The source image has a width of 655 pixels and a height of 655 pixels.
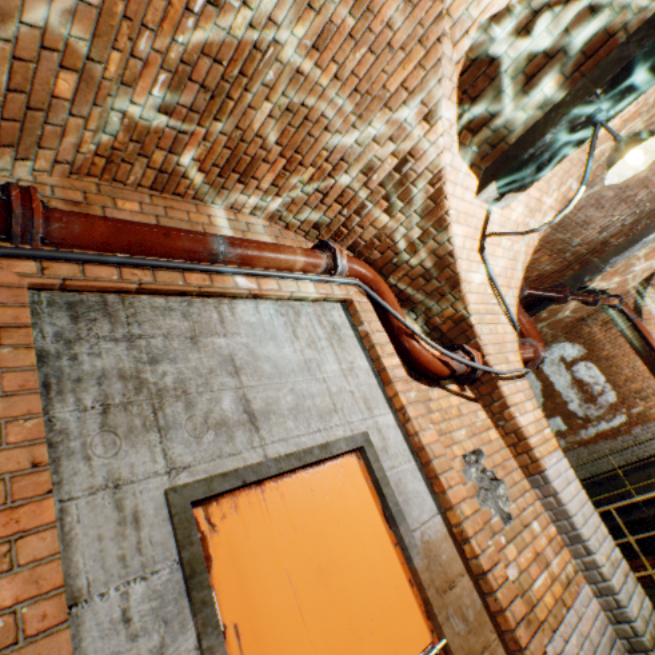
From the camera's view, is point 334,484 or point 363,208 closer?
point 334,484

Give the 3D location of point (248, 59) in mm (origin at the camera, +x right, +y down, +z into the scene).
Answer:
(-423, -1449, 2238)

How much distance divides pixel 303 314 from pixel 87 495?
1.65m

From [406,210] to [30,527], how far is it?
296 cm

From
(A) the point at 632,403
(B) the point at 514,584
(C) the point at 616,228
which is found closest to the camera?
(B) the point at 514,584

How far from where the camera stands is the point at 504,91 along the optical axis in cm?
287

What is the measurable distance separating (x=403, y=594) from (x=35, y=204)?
256 cm

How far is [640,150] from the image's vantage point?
9.85 feet

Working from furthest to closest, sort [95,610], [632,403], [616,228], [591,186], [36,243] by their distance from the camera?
1. [632,403]
2. [616,228]
3. [591,186]
4. [36,243]
5. [95,610]

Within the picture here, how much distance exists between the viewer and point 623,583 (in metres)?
3.34

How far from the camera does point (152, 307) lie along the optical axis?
2.21m

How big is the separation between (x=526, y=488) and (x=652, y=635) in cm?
124

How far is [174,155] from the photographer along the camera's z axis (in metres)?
2.59

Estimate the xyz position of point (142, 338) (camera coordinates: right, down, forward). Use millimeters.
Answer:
(-893, 45, 2077)

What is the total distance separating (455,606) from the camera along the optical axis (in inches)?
93.2

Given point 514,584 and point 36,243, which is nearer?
point 36,243

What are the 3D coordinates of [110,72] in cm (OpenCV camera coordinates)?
(-105, -123, 202)

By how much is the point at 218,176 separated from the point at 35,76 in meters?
1.16

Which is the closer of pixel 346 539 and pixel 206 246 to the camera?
pixel 346 539

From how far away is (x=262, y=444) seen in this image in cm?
217

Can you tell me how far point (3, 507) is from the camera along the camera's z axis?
4.53 feet

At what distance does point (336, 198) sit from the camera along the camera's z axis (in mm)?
3292

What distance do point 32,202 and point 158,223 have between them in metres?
0.82
